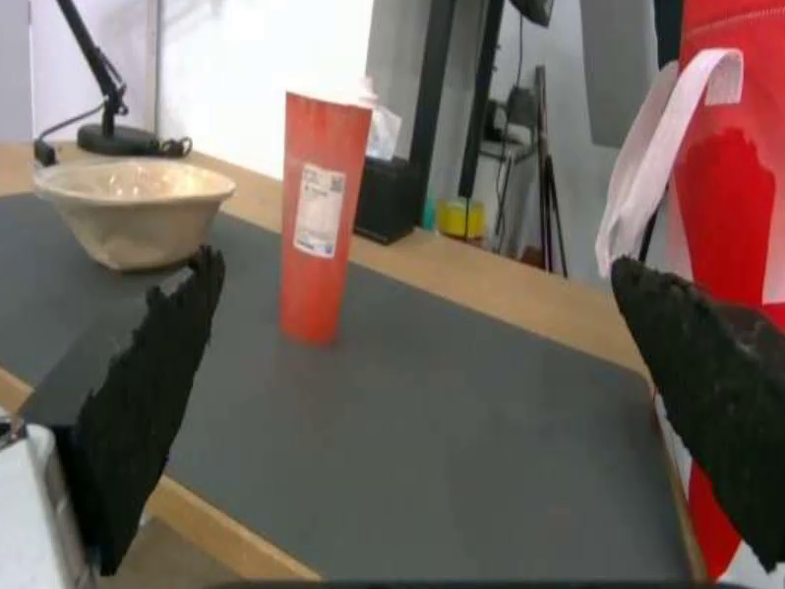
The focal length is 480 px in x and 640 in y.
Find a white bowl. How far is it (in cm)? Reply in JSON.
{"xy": [141, 213], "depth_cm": 47.8}
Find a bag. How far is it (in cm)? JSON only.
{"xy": [747, 134], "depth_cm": 24.6}
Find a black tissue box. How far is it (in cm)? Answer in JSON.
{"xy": [387, 213], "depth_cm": 75.7}
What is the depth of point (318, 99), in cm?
38.2
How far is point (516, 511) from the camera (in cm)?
32.7
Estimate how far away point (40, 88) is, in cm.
127.7
